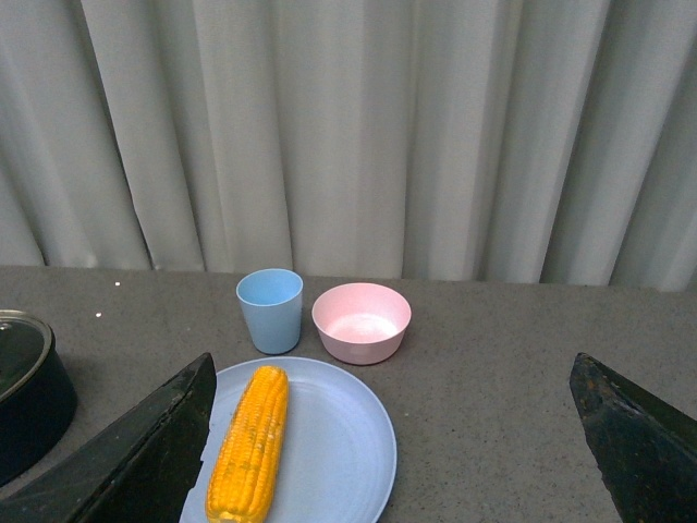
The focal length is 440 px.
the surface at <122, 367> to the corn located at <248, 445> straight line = 24.6cm.
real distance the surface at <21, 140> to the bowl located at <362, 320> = 54.2cm.
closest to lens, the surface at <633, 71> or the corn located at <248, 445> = The corn located at <248, 445>.
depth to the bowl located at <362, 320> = 57.8cm.
